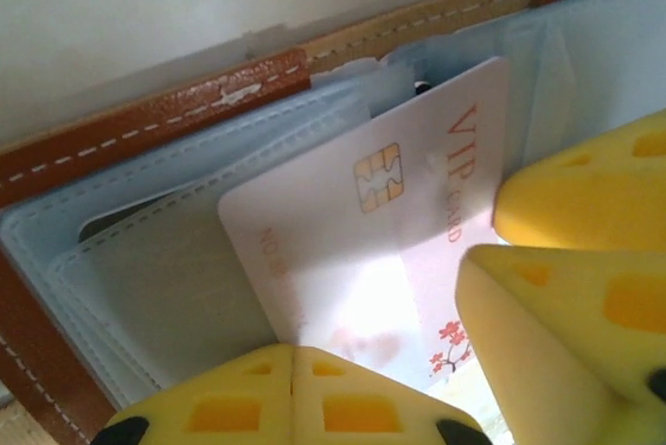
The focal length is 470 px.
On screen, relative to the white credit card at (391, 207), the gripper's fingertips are lower.
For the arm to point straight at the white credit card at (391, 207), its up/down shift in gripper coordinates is 3.4 centimetres up.
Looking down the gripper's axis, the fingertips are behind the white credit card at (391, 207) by 0.6 centimetres.
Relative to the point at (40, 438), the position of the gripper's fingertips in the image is higher.
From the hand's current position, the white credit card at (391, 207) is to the right.
